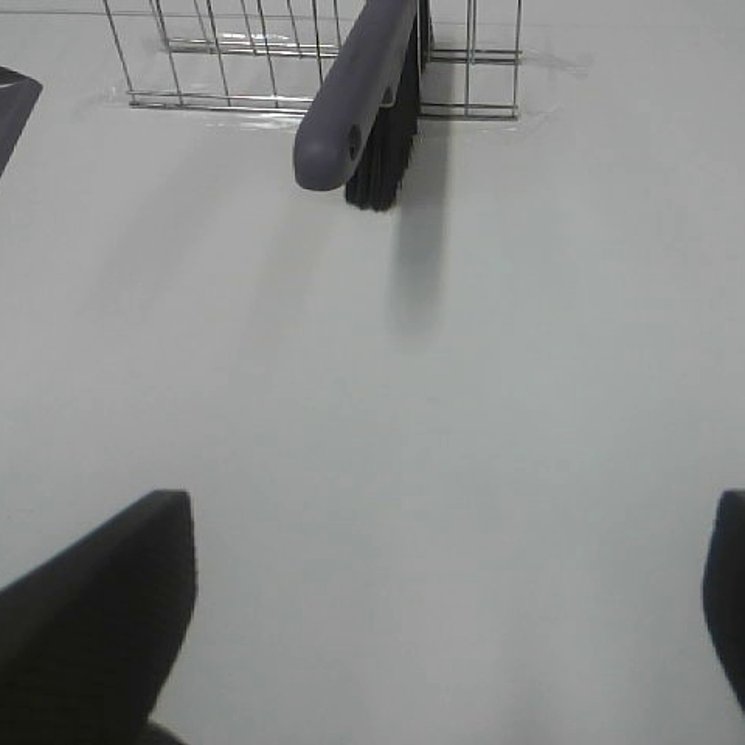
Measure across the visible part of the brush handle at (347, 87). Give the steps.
Actual size ~ 3.2 cm
Endpoints: (326, 76), (382, 106)
Size in pixels = sqrt((382 - 326)**2 + (106 - 76)**2) = 64 px
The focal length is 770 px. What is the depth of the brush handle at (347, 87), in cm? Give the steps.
Distance from the camera = focal length * actual size / size in pixels = 770 * 3.2 / 64 = 38.5 cm
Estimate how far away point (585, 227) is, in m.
0.525
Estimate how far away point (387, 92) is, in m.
0.441
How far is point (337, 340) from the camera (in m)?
0.455
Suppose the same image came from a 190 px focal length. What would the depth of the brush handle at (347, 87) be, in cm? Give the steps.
Distance from the camera = focal length * actual size / size in pixels = 190 * 3.2 / 64 = 9.5 cm
